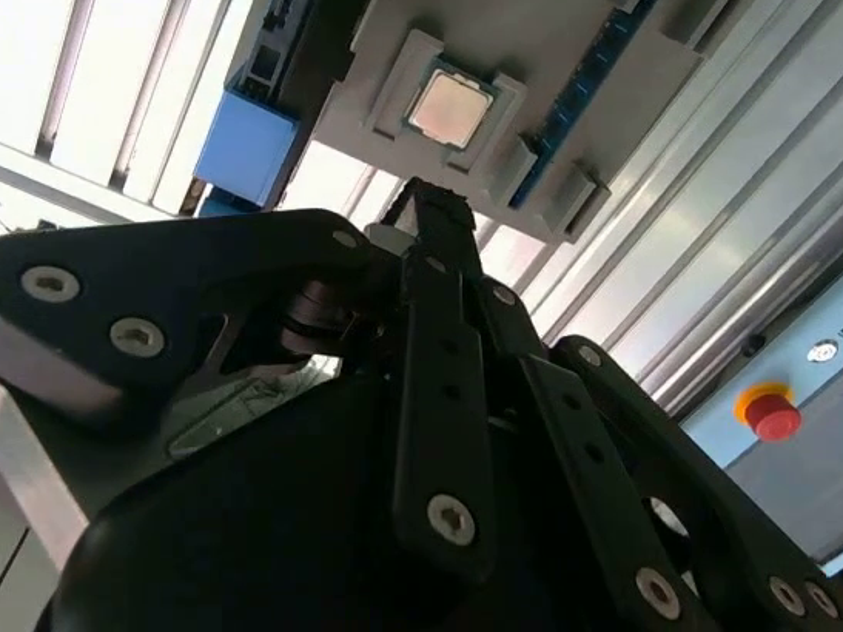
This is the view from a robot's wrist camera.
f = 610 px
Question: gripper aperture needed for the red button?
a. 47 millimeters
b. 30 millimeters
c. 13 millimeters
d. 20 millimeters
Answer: b.

